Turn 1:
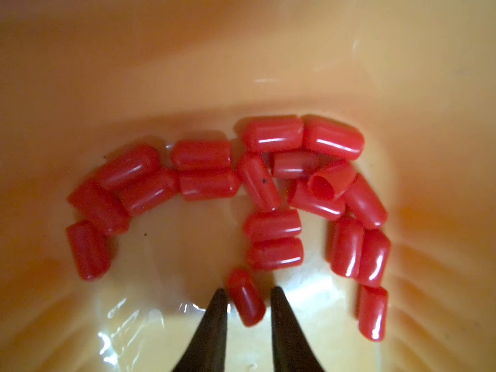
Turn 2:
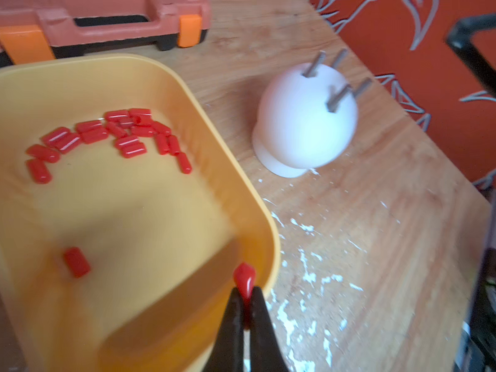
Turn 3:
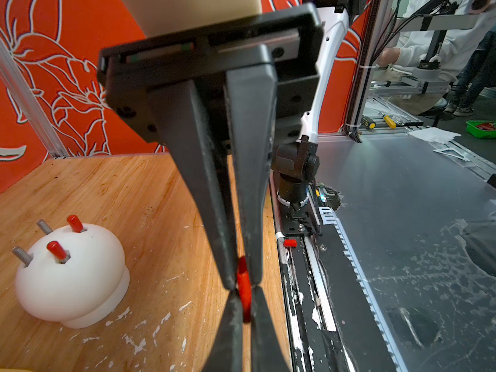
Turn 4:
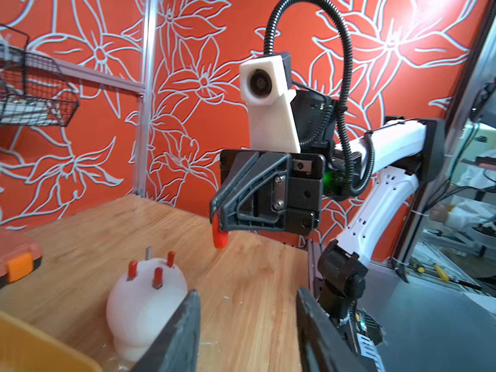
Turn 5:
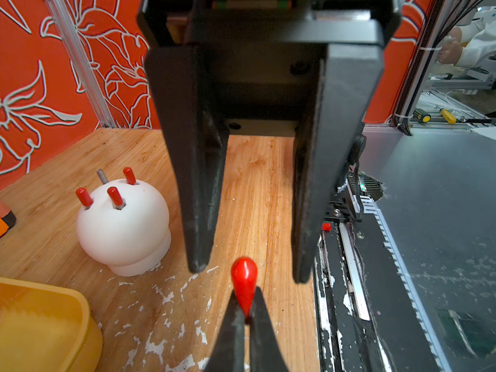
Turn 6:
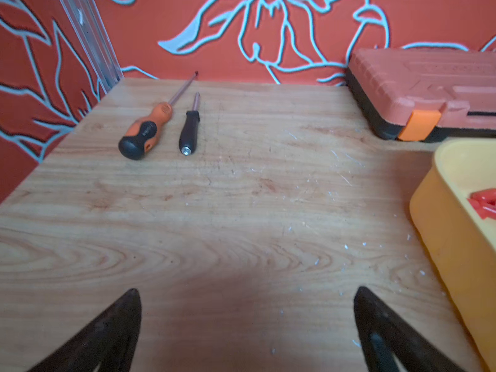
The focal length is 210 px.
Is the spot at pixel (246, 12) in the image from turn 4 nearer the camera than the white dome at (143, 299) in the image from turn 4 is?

nope

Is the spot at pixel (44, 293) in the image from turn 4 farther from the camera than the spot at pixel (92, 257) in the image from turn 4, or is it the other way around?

the spot at pixel (92, 257) in the image from turn 4

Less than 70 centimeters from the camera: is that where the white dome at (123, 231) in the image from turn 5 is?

yep

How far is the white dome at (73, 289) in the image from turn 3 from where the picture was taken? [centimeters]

approximately 25.3 centimeters

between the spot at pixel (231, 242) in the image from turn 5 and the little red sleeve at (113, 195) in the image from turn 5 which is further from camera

the spot at pixel (231, 242) in the image from turn 5

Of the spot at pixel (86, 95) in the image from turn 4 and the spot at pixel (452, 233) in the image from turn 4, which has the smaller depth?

the spot at pixel (86, 95) in the image from turn 4

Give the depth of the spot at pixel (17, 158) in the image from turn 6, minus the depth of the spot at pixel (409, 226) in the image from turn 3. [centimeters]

-12.9 centimeters

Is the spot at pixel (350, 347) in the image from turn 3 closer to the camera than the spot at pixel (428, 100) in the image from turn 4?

yep

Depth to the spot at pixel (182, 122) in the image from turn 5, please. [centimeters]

approximately 8.0 centimeters

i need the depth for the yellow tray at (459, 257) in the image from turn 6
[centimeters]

approximately 15.3 centimeters

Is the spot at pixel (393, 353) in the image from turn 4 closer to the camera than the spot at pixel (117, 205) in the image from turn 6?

nope

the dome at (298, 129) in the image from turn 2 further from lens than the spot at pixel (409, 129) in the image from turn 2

nope

